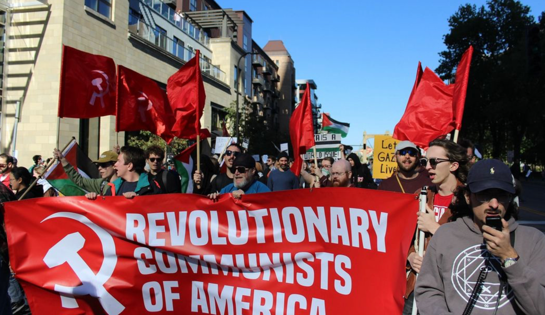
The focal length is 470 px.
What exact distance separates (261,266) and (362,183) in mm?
4237

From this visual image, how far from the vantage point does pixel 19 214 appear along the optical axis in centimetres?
432

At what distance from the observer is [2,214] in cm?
387

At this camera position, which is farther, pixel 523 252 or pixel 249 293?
pixel 249 293

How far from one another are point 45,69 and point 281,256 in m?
17.9

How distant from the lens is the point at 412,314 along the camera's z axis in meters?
2.91

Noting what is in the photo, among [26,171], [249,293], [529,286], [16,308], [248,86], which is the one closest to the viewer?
[529,286]

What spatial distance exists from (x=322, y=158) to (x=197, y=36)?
1127 inches

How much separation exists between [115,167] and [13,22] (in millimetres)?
17406

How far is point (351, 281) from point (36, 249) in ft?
9.40

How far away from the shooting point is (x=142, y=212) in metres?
4.21

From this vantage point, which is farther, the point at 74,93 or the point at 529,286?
the point at 74,93

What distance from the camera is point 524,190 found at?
1188 inches

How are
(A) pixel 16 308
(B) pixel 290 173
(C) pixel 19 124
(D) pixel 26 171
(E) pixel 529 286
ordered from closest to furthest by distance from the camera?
(E) pixel 529 286, (A) pixel 16 308, (D) pixel 26 171, (B) pixel 290 173, (C) pixel 19 124

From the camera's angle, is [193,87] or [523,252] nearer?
[523,252]

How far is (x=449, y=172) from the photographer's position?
10.8 ft

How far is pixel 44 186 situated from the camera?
790 centimetres

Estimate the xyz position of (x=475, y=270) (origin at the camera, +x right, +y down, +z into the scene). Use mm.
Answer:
(950, 529, 2182)

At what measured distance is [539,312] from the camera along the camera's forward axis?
6.48 feet

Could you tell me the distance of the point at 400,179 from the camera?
15.2ft

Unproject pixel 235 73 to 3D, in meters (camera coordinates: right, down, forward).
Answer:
(-3.38, -7.73, 42.59)

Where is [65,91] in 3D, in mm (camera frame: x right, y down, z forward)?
(-2574, -815, 5785)

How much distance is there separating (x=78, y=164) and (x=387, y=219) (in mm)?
3822
